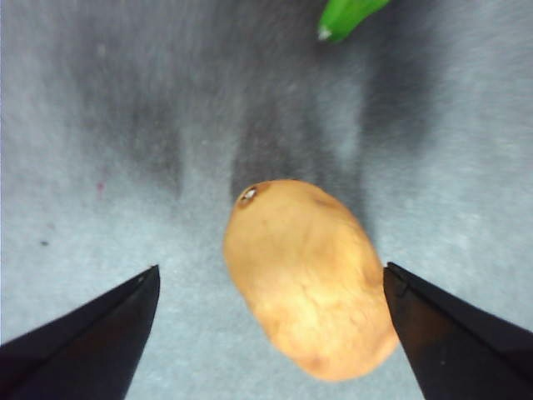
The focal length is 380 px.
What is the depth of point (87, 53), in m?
0.150
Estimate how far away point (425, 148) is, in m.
0.193
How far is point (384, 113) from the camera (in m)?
0.184
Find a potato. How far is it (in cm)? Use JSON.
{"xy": [304, 266], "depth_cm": 12.9}
